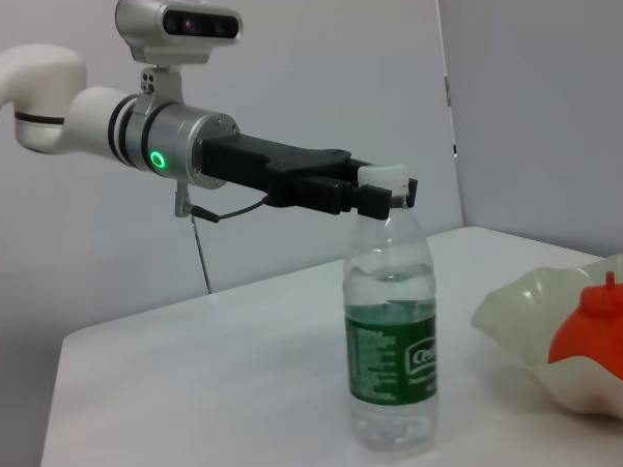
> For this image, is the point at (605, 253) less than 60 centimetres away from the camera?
No
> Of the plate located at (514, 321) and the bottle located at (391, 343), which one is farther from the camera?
The plate
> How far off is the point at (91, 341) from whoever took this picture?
74.5 centimetres
